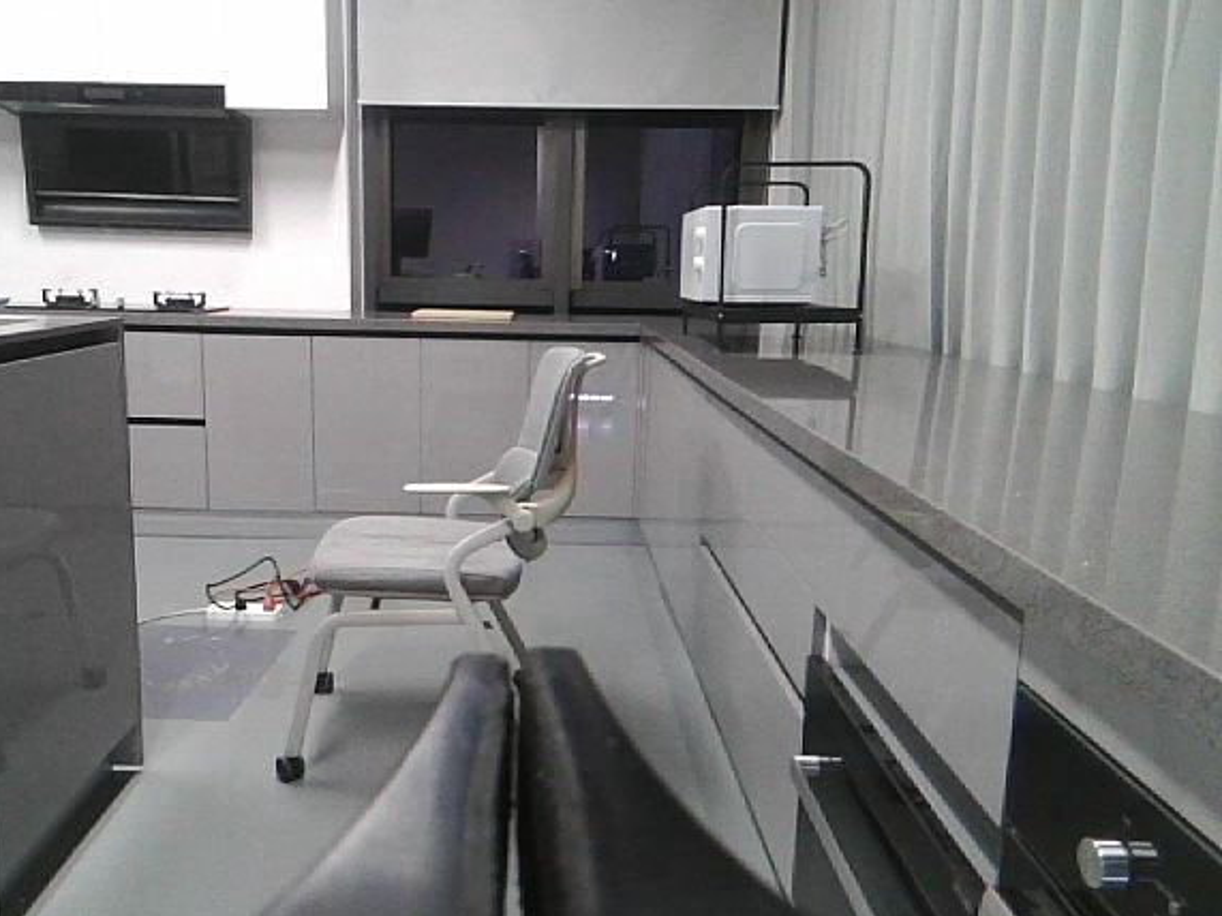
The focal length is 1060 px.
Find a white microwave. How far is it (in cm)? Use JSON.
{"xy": [767, 262], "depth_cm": 270.5}
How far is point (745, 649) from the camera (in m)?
1.900
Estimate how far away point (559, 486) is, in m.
2.146
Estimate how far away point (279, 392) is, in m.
3.867
